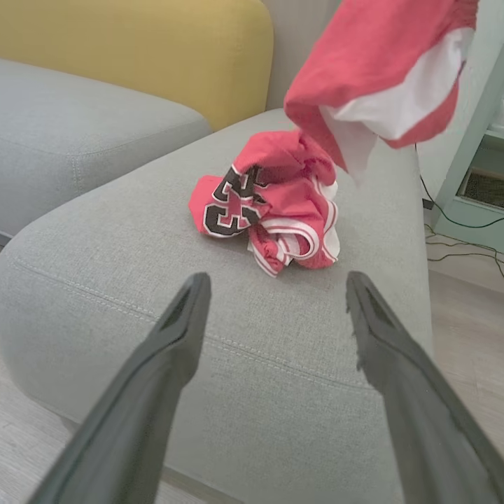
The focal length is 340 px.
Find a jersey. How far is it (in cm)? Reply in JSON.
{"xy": [261, 203], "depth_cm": 37.8}
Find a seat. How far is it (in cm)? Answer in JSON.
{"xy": [121, 279], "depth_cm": 38.1}
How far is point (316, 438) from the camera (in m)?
0.335
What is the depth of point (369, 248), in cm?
48.7
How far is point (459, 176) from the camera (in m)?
1.308
